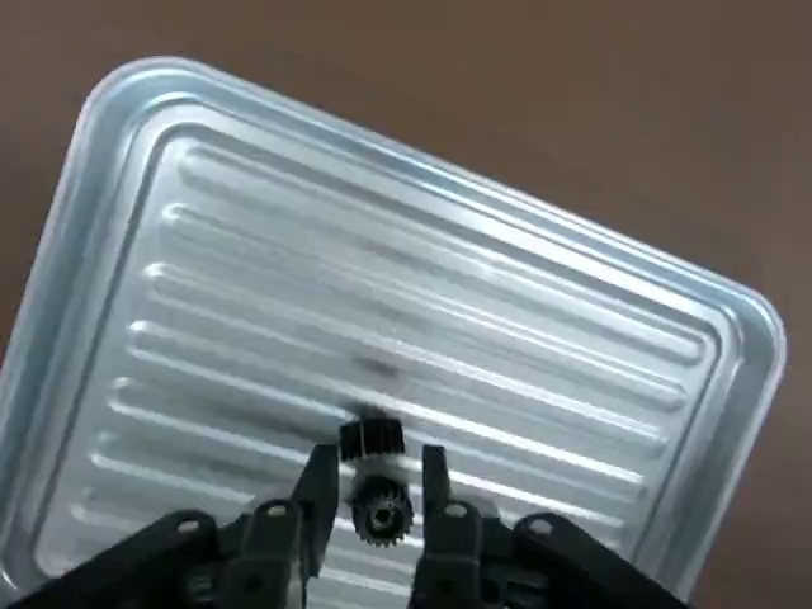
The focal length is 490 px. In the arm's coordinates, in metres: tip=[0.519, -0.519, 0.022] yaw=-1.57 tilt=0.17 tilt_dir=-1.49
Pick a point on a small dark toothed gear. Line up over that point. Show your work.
Small dark toothed gear: at (378, 515)
Spot straight below the gripper: (378, 453)
Error right in the picture ≈ -0.001 m
Error up in the picture ≈ -0.022 m
Picture right, in the arm's axes = (cos(yaw), sin(yaw)) = (cos(-1.57), sin(-1.57)) = (0.001, -1.000)
Picture up, in the arm's axes = (-sin(yaw), cos(yaw)) = (1.000, 0.001)
Move = error right × picture right + error up × picture up = -0.001 × (0.001, -1.000) + (-0.022) × (1.000, 0.001) = (-0.022, 0.001) m
Goal = tip + move = (0.519, -0.519) + (-0.022, 0.001) = (0.497, -0.518) m
Distance to move = √((-0.022)² + 0.001²) = 0.022 m
Lined up to begin with (within 0.02 m)? 0.022 ≥ 0.02, so no
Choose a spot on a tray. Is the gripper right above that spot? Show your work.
Tray: at (419, 229)
Spot straight below the gripper: (378, 453)
Error right in the picture ≈ 0.015 m
Error up in the picture ≈ 0.077 m
Picture right, in the arm's axes = (cos(yaw), sin(yaw)) = (cos(-1.57), sin(-1.57)) = (0.001, -1.000)
Picture up, in the arm's axes = (-sin(yaw), cos(yaw)) = (1.000, 0.001)
Move = error right × picture right + error up × picture up = 0.015 × (0.001, -1.000) + 0.077 × (1.000, 0.001) = (0.077, -0.015) m
Goal = tip + move = (0.519, -0.519) + (0.077, -0.015) = (0.596, -0.534) m
Distance to move = √(0.077² + (-0.015)²) = 0.078 m
Lined up (within 0.02 m)? 0.078 ≥ 0.02, so no
